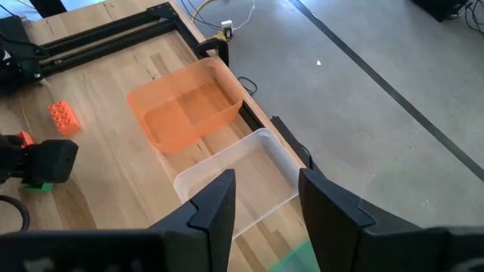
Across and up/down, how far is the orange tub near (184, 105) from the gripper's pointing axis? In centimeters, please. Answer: left by 14.3, down by 6.3
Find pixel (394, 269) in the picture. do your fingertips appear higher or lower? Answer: higher
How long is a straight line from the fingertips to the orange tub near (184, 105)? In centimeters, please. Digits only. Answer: 43.4
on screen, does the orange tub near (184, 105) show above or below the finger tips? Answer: above
